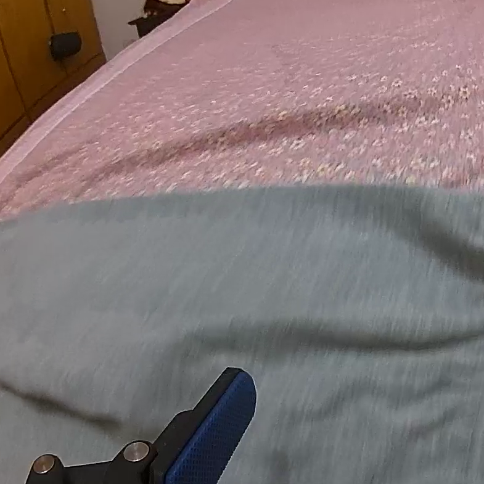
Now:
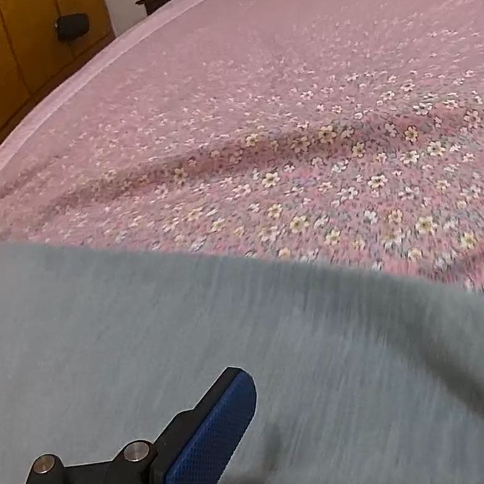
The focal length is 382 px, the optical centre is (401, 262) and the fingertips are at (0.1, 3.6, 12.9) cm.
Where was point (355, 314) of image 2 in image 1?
[371, 212]
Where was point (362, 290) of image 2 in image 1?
[376, 196]
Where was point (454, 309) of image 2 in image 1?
[441, 197]
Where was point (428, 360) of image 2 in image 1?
[425, 236]
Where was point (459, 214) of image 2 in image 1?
[440, 157]
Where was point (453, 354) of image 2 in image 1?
[443, 228]
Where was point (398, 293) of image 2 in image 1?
[402, 195]
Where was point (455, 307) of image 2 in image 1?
[442, 196]
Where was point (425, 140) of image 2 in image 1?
[413, 116]
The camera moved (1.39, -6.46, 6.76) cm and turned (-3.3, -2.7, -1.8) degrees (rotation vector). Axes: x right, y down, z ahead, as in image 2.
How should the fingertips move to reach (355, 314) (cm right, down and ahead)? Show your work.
Match in image 1: (371, 212)
Lens distortion: small
Without the rotation = (371, 212) rotated by (3.3, 2.7, 1.8) degrees = (391, 189)
Shift in y = 189 - 314 = -125 px
Pixels from centre = 189 - 262 = -73 px
Depth = (focal length * move down - pixels from centre * move ahead) / shift = (382 * (-6.46) - (-73) * 6.76) / (-125) = (-2467.72 - (-493.48)) / (-125) = -1974.24 / (-125) = 15.8 cm
Right of the camera = (x - centre x) * depth / focal length = (355 - 401) * 15.8 / 382 = -1.9 cm
Down from the camera = (y - centre y) * depth / focal length = (314 - 262) * 15.8 / 382 = 2.2 cm
From the fingertips = (right, down, depth) - fingertips = (-1.9, 2.2, 15.8) - (0.1, 3.6, 12.9) = (-2.0, -1.4, 2.9) cm
Between the fingers? no
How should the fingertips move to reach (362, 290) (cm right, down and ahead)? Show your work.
Match in image 1: (376, 196)
Lens distortion: small
Without the rotation = (376, 196) rotated by (3.3, 2.7, 1.8) degrees = (396, 173)
Shift in y = 173 - 290 = -117 px
Pixels from centre = 173 - 262 = -89 px
Depth = (focal length * move down - pixels from centre * move ahead) / shift = (382 * (-6.46) - (-89) * 6.76) / (-117) = (-2467.72 - (-601.64)) / (-117) = -1866.08 / (-117) = 15.9 cm
Right of the camera = (x - centre x) * depth / focal length = (362 - 401) * 15.9 / 382 = -1.6 cm
Down from the camera = (y - centre y) * depth / focal length = (290 - 262) * 15.9 / 382 = 1.2 cm
From the fingertips = (right, down, depth) - fingertips = (-1.6, 1.2, 15.9) - (0.1, 3.6, 12.9) = (-1.7, -2.4, 3.0) cm
Between the fingers? no
